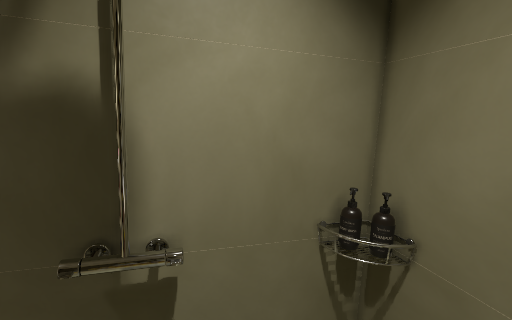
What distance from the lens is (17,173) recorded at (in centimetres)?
65.4

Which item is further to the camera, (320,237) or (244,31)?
(320,237)

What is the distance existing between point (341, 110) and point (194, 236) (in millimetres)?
609

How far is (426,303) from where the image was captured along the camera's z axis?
2.559ft

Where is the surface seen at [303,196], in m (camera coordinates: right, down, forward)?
(0.157, 0.120, 0.906)

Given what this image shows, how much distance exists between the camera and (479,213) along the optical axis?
2.119 ft

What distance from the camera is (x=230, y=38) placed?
755 mm

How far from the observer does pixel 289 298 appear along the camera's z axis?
0.954 metres

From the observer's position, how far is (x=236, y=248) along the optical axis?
0.862m

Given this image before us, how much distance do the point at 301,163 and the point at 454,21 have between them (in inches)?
21.37

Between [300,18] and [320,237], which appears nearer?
[300,18]

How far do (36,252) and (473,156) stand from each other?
1101 millimetres

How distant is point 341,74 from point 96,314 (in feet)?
3.309

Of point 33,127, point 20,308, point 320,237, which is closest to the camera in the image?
point 33,127

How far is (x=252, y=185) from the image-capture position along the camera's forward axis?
84.4 cm

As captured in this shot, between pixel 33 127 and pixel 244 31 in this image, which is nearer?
pixel 33 127

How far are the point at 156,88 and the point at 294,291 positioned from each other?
79.2 centimetres

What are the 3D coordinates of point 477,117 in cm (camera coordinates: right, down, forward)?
(52.3, -10.0, 64.8)

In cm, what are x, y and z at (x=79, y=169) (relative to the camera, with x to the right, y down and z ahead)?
(-44.5, 2.4, 69.3)

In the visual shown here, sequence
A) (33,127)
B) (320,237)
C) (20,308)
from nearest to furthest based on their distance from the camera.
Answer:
(33,127) < (20,308) < (320,237)

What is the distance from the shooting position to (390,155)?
0.901 m

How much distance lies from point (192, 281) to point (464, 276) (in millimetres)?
729

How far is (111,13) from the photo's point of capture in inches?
26.02
